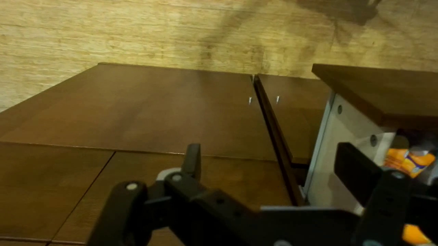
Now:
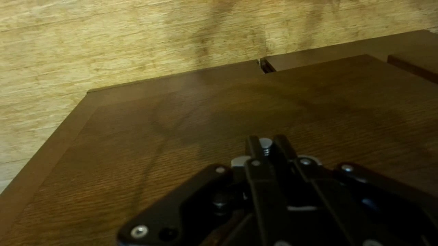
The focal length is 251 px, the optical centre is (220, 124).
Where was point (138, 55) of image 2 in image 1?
[151, 44]
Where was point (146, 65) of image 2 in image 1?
[155, 54]
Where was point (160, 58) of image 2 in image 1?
[169, 52]
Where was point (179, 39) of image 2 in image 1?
[189, 40]
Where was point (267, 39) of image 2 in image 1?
[264, 60]
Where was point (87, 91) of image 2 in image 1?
[98, 63]
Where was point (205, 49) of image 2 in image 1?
[209, 54]
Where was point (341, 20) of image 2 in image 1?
[330, 60]
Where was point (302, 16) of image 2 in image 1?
[298, 48]
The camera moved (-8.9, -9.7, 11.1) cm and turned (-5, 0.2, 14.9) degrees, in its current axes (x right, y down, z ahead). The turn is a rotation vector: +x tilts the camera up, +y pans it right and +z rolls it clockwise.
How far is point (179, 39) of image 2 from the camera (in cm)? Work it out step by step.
Same point in image 1: (189, 40)
Lens distortion: small
With the camera's turn undone = (189, 40) rotated by (5, -0.2, -14.9) degrees = (163, 26)
Shift in x = 163 - 179 = -16 px
Pixels from centre = 163 - 220 = -57 px
Depth = (focal length * move right - pixels from centre * move ahead) / shift = (251 * (-8.9) - (-57) * 11.1) / (-16) = (-2233.9 - (-632.7)) / (-16) = -1601.2 / (-16) = 100.1 cm
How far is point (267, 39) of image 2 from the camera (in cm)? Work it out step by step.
Same point in image 1: (264, 60)
Lens distortion: small
With the camera's turn undone = (264, 60) rotated by (5, -0.2, -14.9) degrees = (243, 27)
Shift in x = 243 - 267 = -24 px
Pixels from centre = 243 - 220 = 23 px
Depth = (focal length * move right - pixels from centre * move ahead) / shift = (251 * (-8.9) - 23 * 11.1) / (-24) = (-2233.9 - 255.3) / (-24) = -2489.2 / (-24) = 103.7 cm
